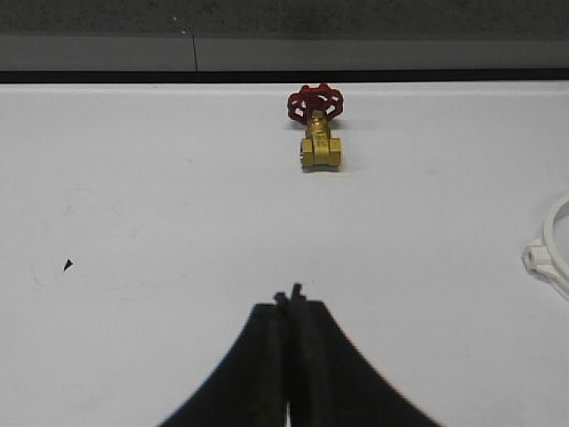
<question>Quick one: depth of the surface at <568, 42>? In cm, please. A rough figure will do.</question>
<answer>It's roughly 56 centimetres from the lens.</answer>
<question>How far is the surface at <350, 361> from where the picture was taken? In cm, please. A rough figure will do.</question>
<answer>Roughly 9 centimetres from the viewpoint.</answer>
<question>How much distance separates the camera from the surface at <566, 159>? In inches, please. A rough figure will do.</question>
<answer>Estimated at 20 inches.</answer>
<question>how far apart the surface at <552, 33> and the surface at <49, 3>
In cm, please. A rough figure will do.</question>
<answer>The distance is about 47 centimetres.</answer>
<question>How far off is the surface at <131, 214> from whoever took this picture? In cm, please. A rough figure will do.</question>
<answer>Roughly 45 centimetres.</answer>
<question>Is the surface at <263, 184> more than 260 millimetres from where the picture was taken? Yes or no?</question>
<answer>yes</answer>
